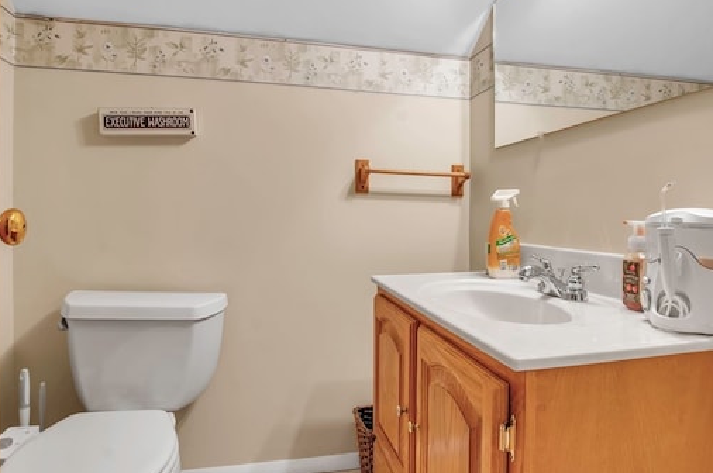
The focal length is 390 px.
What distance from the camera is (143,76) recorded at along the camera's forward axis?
1.36 meters

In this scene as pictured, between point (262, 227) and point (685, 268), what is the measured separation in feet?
4.02

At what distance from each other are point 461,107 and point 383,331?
1.01 meters

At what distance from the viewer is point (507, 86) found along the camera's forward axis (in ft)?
4.53

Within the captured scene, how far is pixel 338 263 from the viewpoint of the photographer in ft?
5.15

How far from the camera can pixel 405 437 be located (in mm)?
1049

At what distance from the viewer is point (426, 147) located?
1.61 metres

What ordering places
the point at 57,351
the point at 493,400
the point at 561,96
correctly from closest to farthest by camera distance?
1. the point at 493,400
2. the point at 561,96
3. the point at 57,351

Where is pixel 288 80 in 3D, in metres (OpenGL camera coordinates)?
(-0.27, 0.61, -1.47)

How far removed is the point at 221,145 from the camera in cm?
143

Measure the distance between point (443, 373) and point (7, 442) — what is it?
1.33 metres

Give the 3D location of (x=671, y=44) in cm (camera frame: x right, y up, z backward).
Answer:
(71, 44, -88)

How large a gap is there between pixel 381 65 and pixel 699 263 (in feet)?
4.05

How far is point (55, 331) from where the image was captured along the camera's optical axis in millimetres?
1368

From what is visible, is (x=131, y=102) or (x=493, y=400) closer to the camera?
(x=493, y=400)

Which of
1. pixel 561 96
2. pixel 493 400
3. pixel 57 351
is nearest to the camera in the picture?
pixel 493 400

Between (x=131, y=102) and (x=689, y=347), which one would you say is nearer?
(x=689, y=347)

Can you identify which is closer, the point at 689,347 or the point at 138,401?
the point at 689,347

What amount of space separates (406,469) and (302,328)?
0.66 meters

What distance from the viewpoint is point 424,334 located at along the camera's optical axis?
3.00 feet

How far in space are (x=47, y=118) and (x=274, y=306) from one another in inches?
41.5

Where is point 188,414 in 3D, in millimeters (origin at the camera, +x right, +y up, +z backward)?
(-635, -664, -1474)

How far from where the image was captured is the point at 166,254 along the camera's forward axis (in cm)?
142
